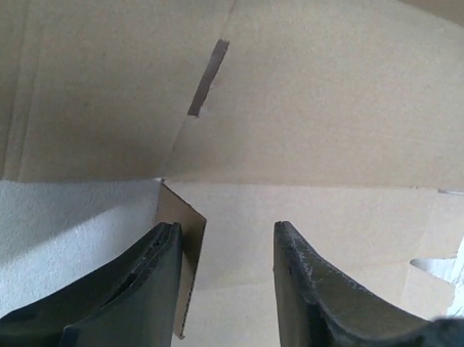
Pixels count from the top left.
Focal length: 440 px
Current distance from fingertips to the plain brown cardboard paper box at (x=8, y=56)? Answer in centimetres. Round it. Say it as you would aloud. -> Eight centimetres.
